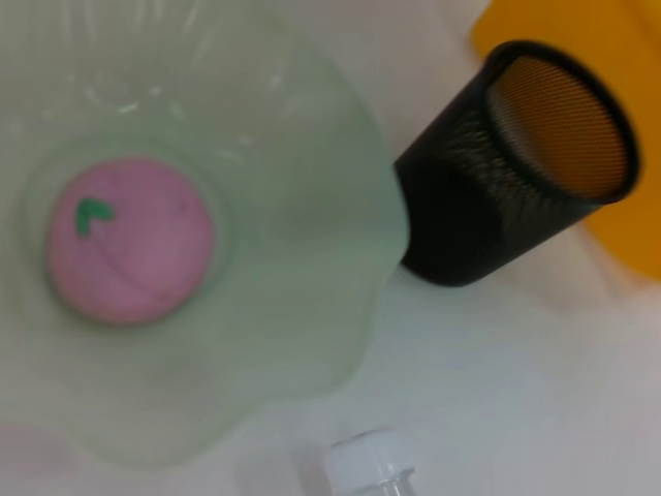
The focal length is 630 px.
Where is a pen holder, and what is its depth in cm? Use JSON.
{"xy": [515, 176], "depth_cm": 25.2}
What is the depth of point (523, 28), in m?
0.392
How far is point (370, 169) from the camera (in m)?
0.281
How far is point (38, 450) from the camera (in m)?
0.234
